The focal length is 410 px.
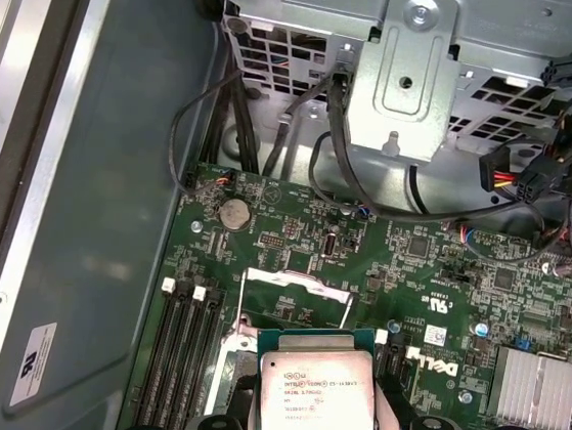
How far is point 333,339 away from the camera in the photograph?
0.17 metres

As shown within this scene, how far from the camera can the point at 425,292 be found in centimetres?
26.4

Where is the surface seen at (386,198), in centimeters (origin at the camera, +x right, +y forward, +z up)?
(7.0, 28.5, 1.2)

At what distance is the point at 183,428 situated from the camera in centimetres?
25.5

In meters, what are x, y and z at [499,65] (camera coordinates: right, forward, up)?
(0.105, 0.198, 0.073)

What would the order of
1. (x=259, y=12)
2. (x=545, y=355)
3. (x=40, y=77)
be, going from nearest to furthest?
(x=40, y=77)
(x=259, y=12)
(x=545, y=355)

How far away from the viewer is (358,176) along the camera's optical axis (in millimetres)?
287

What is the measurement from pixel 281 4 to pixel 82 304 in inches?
6.90

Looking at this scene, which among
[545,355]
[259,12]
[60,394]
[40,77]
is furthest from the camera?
[545,355]

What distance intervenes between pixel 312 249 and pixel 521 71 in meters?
0.15

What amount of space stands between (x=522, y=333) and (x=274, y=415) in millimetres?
191

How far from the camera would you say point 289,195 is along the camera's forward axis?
0.899ft

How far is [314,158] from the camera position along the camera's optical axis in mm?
229

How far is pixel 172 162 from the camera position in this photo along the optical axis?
0.24 m

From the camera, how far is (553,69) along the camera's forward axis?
0.609ft

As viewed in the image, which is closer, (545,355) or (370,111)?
(370,111)

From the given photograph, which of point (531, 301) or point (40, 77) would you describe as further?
point (531, 301)

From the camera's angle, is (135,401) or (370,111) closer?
(370,111)

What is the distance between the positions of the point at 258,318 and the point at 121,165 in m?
0.13

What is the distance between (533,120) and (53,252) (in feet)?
0.85

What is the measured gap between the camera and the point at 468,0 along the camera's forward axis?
0.20m

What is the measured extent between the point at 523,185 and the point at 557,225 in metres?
0.11

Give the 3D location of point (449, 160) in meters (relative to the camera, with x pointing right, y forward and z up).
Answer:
(0.116, 0.288, 0.039)
